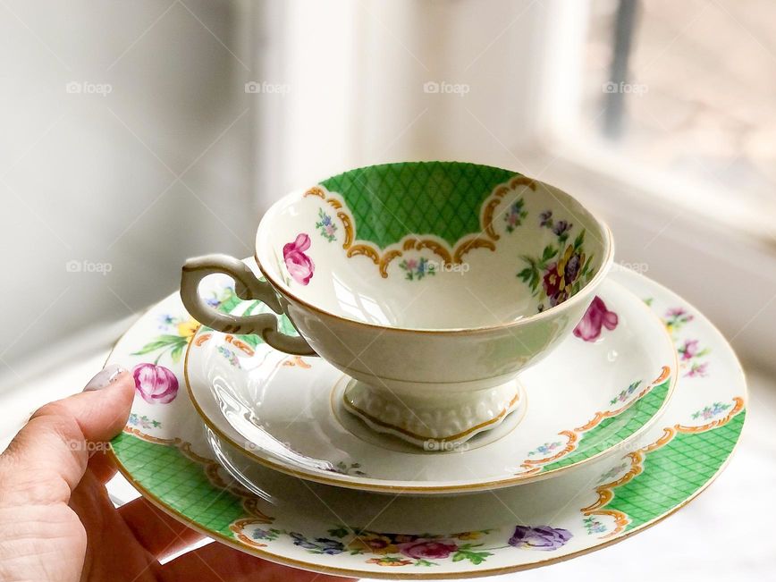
I'd like the distance from the camera to the cup foot at (432, 413).
45.6 cm.
Estimate how far from the lens the teacup at (421, 287) is.
51.2 cm.
In this picture, how far from the camera is point (58, 151)?
61.8 cm.
